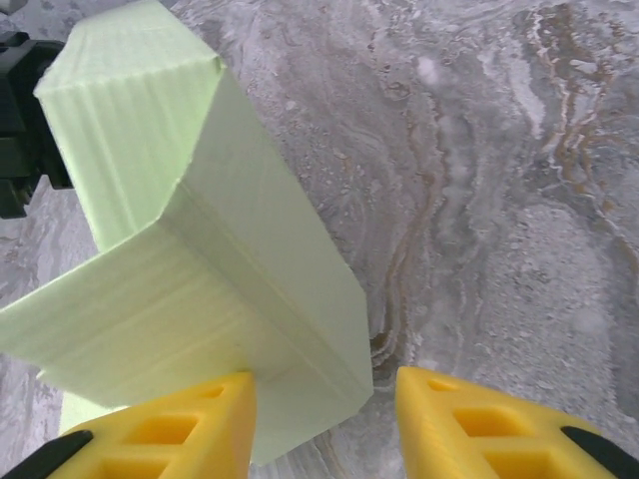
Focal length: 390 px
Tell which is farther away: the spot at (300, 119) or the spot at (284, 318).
spot at (300, 119)
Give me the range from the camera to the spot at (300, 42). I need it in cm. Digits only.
37.1
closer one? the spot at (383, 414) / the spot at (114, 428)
spot at (114, 428)
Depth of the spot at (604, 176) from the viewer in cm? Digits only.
19.8
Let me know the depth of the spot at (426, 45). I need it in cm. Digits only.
29.7
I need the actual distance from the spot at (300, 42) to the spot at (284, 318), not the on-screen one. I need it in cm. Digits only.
35.0
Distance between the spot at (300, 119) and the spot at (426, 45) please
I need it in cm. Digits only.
11.3
